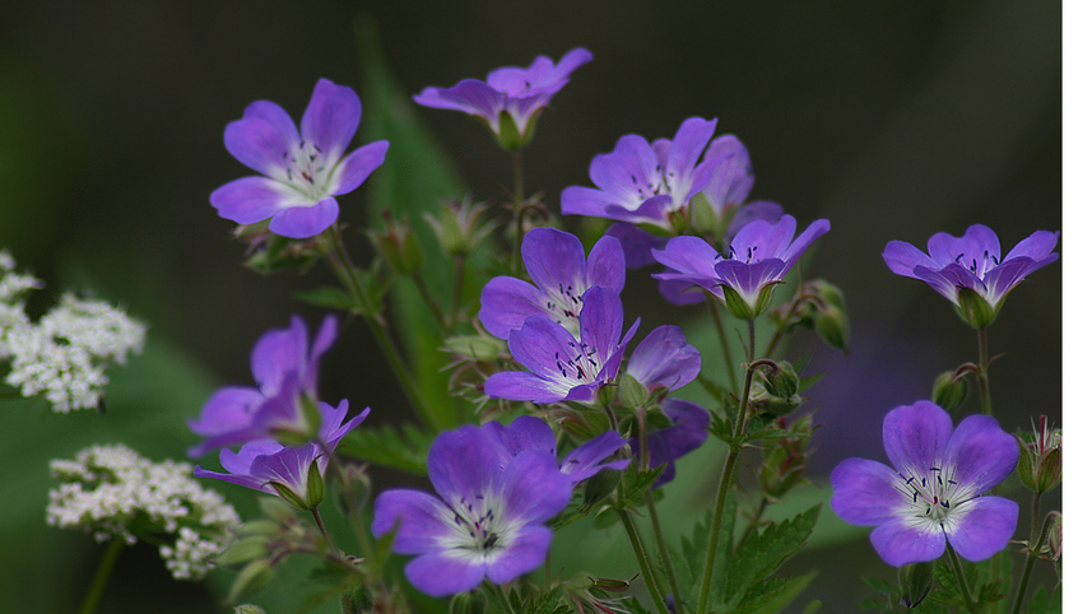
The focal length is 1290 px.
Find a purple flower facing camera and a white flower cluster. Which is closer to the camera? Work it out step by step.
Purple flower facing camera: at (932, 487), depth ~ 20.0 cm
White flower cluster: at (143, 506), depth ~ 23.8 cm
Comparison: 20.0 < 23.8
Answer: purple flower facing camera
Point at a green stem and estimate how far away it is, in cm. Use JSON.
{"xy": [721, 498], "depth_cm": 20.5}
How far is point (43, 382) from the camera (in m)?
0.249
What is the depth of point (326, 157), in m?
0.233
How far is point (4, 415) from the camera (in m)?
0.297
